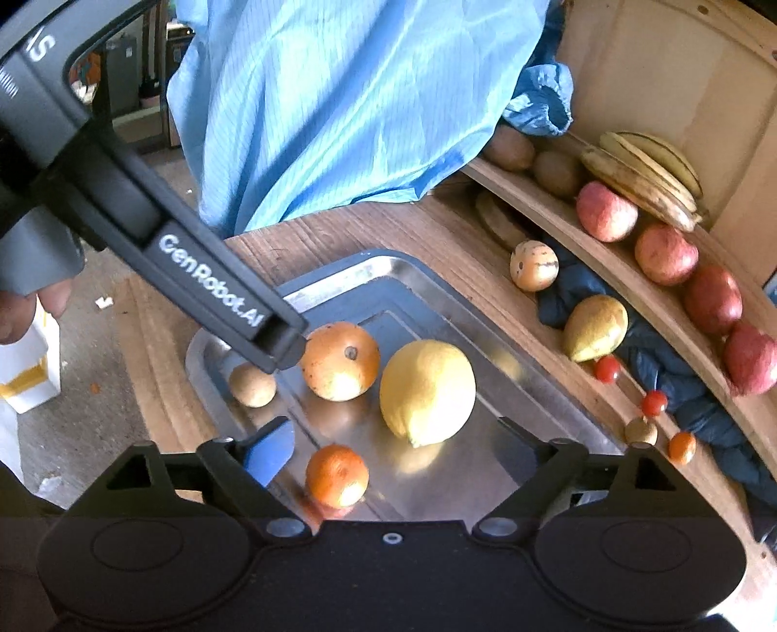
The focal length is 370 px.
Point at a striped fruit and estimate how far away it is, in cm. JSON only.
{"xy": [340, 359], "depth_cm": 20.4}
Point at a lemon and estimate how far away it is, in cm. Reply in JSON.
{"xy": [427, 391], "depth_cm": 19.5}
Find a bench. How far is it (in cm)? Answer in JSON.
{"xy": [437, 238], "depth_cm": 37.5}
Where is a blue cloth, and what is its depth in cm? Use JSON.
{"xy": [349, 97], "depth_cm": 27.2}
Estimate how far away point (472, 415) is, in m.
0.244
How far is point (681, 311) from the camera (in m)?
0.277
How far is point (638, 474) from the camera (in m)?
0.070
